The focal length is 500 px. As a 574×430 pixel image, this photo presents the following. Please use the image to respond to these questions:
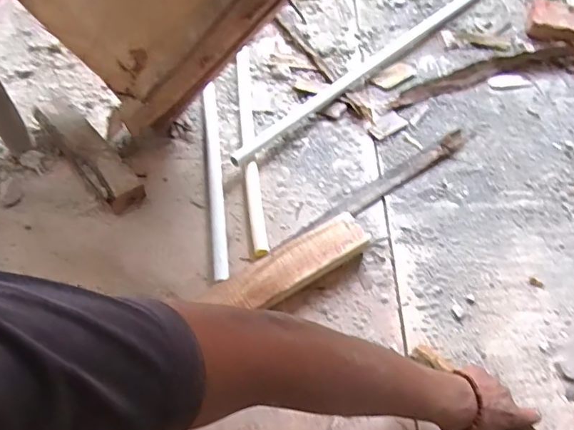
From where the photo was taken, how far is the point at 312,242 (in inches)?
28.26

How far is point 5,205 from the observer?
2.575 feet

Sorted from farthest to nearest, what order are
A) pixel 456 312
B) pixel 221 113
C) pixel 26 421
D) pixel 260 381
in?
pixel 221 113
pixel 456 312
pixel 260 381
pixel 26 421

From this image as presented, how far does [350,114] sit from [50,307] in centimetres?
76.5

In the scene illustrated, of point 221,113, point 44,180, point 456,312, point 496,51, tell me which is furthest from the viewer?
point 496,51

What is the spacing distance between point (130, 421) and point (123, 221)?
1.829 ft

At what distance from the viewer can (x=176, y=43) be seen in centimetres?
71.4

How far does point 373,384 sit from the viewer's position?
0.374 m

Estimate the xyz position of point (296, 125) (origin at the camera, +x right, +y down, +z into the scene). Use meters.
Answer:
(0.018, -0.154, 0.882)

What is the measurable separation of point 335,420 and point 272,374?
0.341m

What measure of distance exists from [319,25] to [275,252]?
1.935 feet

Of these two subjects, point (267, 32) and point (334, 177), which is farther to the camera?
point (267, 32)

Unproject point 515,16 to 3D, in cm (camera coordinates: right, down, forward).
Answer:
(52.1, -45.0, 114.2)

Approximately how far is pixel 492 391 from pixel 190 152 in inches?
23.31

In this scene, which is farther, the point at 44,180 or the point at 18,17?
the point at 18,17

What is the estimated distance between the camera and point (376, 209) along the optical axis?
0.808 metres

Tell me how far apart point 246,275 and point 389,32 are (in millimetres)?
657

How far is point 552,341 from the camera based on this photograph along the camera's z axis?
0.679 meters

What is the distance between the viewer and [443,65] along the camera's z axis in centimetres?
102.6

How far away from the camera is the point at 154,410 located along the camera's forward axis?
0.255m

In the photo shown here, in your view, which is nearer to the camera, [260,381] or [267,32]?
[260,381]

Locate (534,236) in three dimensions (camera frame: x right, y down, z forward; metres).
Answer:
(0.398, 0.035, 0.786)

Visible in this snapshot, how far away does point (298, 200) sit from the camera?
0.817 meters
